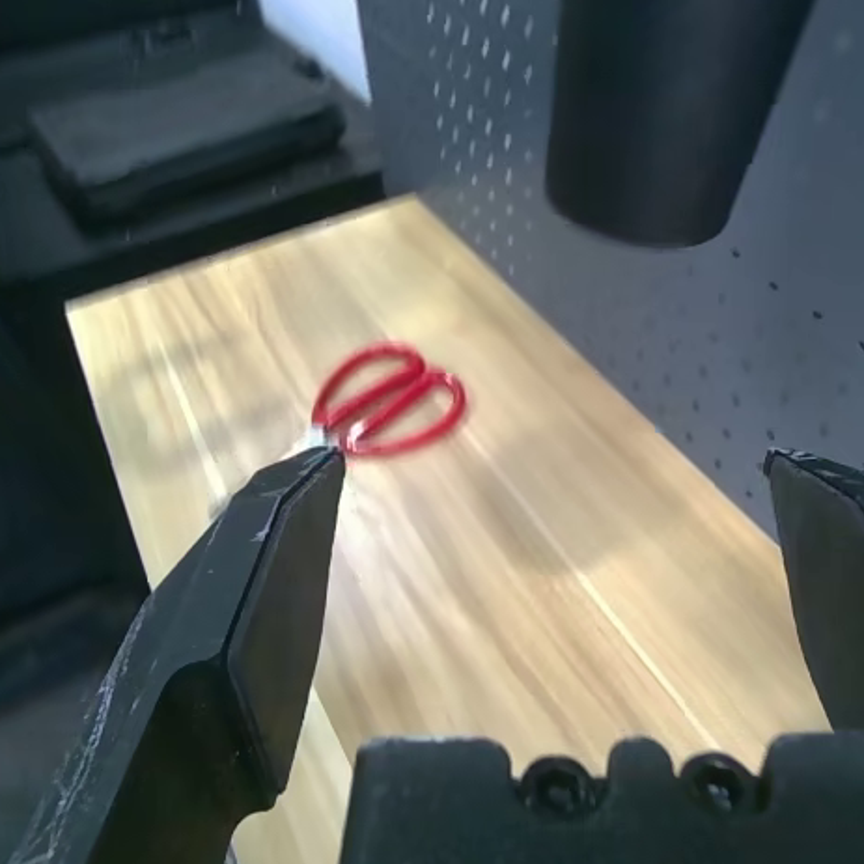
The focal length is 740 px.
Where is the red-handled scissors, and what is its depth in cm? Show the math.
Pixel: (349, 424)
Opposite edges: (316, 400), (465, 400)
Span in the image = 465 - 316 = 149 px
Physical span ~ 9.4 cm
Depth = focal length * physical span / span in the image = 740 * 9.4 / 149 = 46.7 cm
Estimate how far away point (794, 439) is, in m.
0.34
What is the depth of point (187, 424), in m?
0.45
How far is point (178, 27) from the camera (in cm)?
125.9
